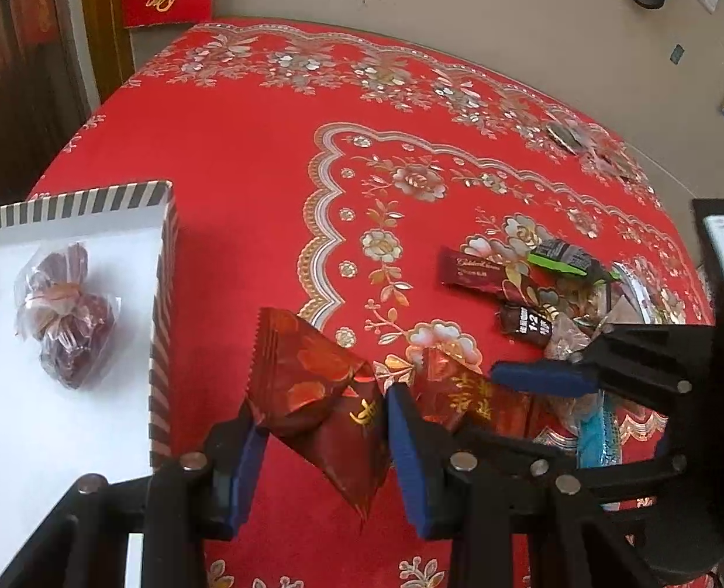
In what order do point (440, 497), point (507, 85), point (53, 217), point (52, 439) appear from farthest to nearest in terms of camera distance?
point (507, 85) > point (53, 217) > point (52, 439) > point (440, 497)

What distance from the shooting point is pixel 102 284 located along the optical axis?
16.5cm

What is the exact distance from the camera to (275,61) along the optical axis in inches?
13.60

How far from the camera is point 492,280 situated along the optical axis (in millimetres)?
226

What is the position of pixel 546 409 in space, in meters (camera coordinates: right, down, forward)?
(0.120, 0.072, 0.200)

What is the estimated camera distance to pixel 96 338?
0.126m

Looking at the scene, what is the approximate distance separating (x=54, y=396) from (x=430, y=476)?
7.13 inches

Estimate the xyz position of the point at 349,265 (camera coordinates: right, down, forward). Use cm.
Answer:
(-0.8, -1.8, 21.8)

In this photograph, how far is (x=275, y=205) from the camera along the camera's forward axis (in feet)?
0.749

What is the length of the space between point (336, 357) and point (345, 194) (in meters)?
0.162

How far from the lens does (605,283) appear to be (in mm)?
233

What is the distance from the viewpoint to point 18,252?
0.503 feet

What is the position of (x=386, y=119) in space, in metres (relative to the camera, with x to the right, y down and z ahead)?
(0.027, -0.169, 0.319)

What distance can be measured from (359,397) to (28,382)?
0.581 feet

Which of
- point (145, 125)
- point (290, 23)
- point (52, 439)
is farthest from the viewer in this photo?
point (290, 23)

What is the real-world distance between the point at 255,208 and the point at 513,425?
20.4 centimetres

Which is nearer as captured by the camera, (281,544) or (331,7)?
(281,544)

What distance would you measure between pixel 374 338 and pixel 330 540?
0.359 ft

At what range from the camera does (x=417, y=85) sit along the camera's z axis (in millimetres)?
385

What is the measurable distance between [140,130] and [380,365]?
27.1cm

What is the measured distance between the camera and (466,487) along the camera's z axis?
70 mm

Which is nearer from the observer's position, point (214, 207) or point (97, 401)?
point (97, 401)

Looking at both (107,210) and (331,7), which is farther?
(331,7)
